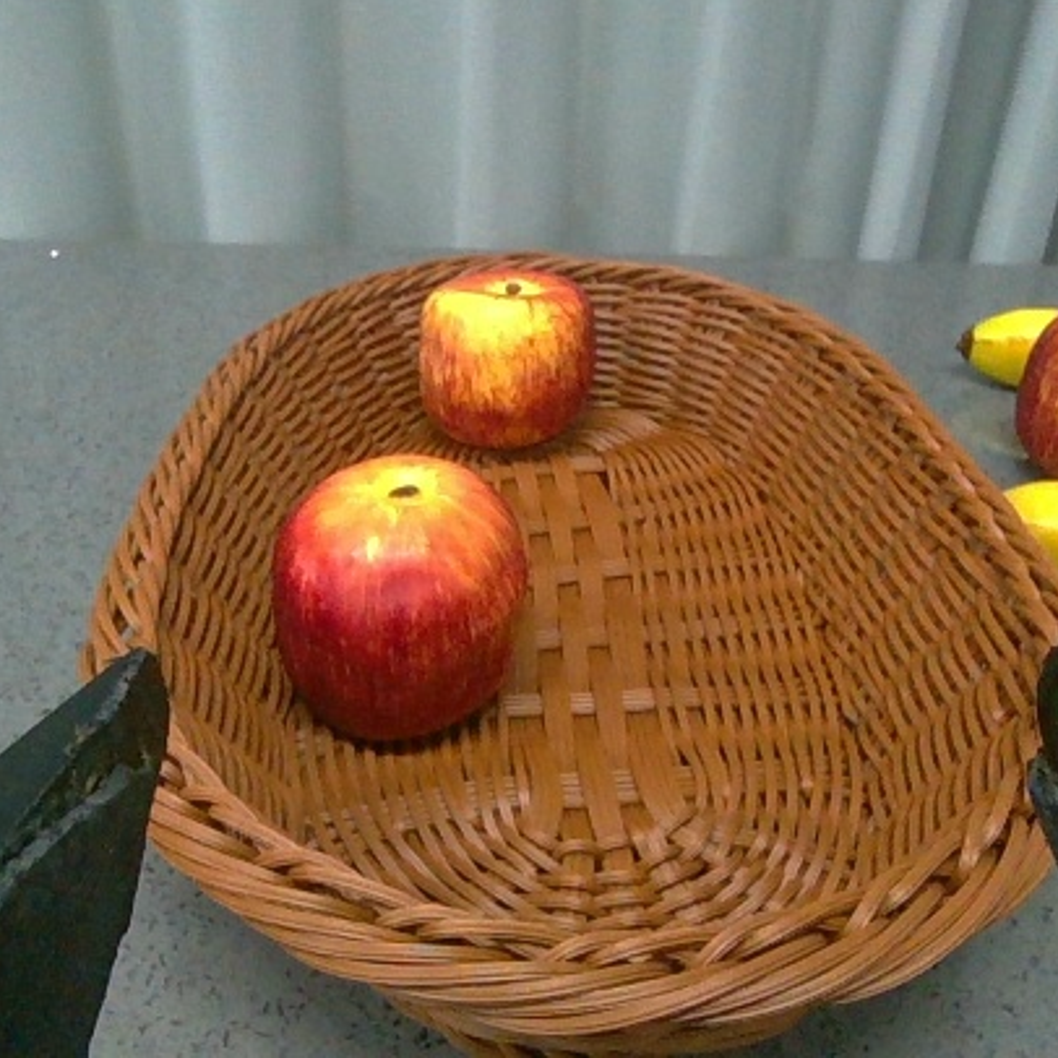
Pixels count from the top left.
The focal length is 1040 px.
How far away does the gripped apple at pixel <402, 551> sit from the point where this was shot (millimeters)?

257 millimeters

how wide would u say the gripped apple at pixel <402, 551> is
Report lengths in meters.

0.07 meters

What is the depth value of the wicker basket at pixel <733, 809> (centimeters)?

26 centimeters

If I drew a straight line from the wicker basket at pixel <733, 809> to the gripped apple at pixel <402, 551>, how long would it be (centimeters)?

11 centimeters

